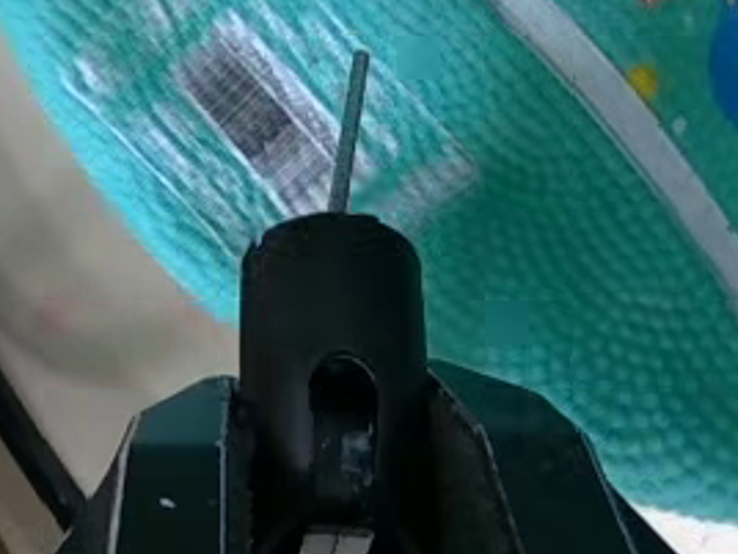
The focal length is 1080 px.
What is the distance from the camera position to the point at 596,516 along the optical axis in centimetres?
7.4

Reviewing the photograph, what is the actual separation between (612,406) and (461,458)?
0.044 metres

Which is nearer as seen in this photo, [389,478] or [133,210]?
[389,478]

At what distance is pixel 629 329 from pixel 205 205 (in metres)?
0.059

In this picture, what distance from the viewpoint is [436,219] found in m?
0.139

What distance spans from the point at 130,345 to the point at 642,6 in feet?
0.408

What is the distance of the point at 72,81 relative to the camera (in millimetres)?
150

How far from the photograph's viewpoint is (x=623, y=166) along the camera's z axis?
0.130 meters

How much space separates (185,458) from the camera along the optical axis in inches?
3.08

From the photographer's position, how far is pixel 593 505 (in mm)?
75

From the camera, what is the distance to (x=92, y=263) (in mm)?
213

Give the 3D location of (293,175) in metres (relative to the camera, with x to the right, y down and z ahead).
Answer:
(-0.010, -0.014, 0.147)

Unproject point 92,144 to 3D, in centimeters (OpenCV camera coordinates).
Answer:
(-4.0, -1.9, 15.1)

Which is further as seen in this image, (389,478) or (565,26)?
(565,26)

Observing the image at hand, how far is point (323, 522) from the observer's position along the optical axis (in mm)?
89

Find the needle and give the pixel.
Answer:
(345,139)

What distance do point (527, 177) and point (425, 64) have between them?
0.020 metres

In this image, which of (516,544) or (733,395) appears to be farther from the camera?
(733,395)
